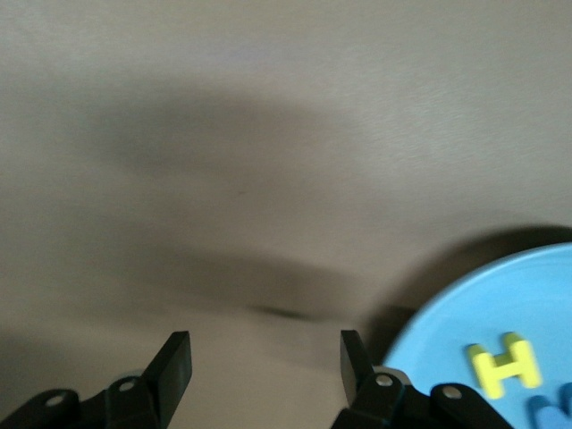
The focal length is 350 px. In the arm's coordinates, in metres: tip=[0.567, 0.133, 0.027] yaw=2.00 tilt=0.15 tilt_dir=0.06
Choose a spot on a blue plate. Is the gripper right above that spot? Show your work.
Blue plate: at (465, 313)
Spot straight below the gripper: (271, 308)
Offset right in the image: about 0.101 m
Offset up in the image: about 0.005 m
Image right, in the arm's axes = (cos(yaw), sin(yaw)) = (cos(2.00), sin(2.00)) = (-0.416, 0.909)
Image up, in the arm's axes = (-sin(yaw), cos(yaw)) = (-0.909, -0.416)
Move = offset right * image right + offset up * image up = 0.101 * (-0.416, 0.909) + 0.005 * (-0.909, -0.416) = (-0.047, 0.090) m
Target = tip + move = (0.567, 0.133) + (-0.047, 0.090) = (0.520, 0.223) m
Length of the move = sqrt((-0.047)^2 + 0.090^2) = 0.102 m
Lined up (within 0.02 m)? 0.102 >= 0.02, so no
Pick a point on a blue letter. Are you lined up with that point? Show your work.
Blue letter: at (550, 412)
Spot straight below the gripper: (271, 308)
Offset right in the image: about 0.157 m
Offset up in the image: about -0.058 m
Image right, in the arm's axes = (cos(yaw), sin(yaw)) = (cos(2.00), sin(2.00)) = (-0.416, 0.909)
Image up, in the arm's axes = (-sin(yaw), cos(yaw)) = (-0.909, -0.416)
Move = offset right * image right + offset up * image up = 0.157 * (-0.416, 0.909) + (-0.058) * (-0.909, -0.416) = (-0.013, 0.167) m
Target = tip + move = (0.567, 0.133) + (-0.013, 0.167) = (0.554, 0.300) m
Length of the move = sqrt((-0.013)^2 + 0.167^2) = 0.168 m
Lined up (within 0.02 m)? 0.168 >= 0.02, so no
